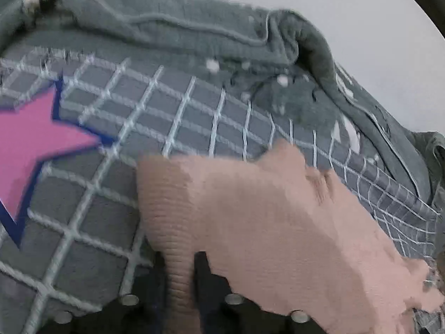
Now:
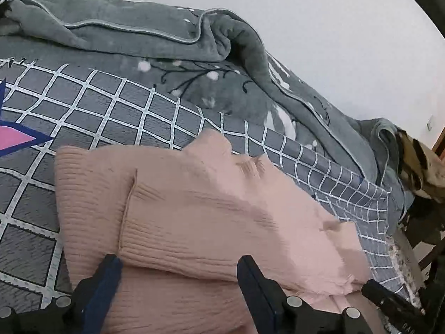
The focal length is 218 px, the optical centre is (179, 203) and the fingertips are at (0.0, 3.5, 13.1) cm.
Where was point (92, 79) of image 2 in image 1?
[159, 78]
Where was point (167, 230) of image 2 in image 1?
[249, 249]
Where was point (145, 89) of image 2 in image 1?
[215, 91]
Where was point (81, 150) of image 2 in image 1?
[166, 159]
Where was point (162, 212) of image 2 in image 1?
[244, 229]
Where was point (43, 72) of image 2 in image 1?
[105, 69]
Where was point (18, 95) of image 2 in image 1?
[78, 93]
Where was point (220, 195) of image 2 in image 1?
[293, 211]
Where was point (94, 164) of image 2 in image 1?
[182, 175]
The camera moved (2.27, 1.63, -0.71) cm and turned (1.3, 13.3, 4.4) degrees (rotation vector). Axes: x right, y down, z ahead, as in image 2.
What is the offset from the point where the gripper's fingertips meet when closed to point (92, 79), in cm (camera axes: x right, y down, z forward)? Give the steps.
In image 1: (159, 78)
Lens distortion: too large to triangulate
Depth ≈ 22.6 cm
Right of the camera ≈ -11.0 cm
Down from the camera ≈ -15.5 cm
From the fingertips = (right, down, depth) − fingertips = (-11.0, -15.5, 22.6) − (0.0, 3.5, 13.1) = (-11.0, -19.0, 9.5) cm
Between the fingers? no
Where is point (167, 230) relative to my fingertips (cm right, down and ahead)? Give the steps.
In image 1: (249, 249)
Lens distortion: too large to triangulate
Depth ≈ 13.1 cm
Right of the camera = (x − centre x) × depth ÷ focal length = (167 − 179) × 13.1 ÷ 218 = -0.7 cm
Down from the camera = (y − centre y) × depth ÷ focal length = (230 − 203) × 13.1 ÷ 218 = 1.6 cm
From the fingertips = (right, down, depth) − fingertips = (-0.7, 1.6, 13.1) − (0.0, 3.5, 13.1) = (-0.7, -1.9, 0.0) cm
Between the fingers? maybe
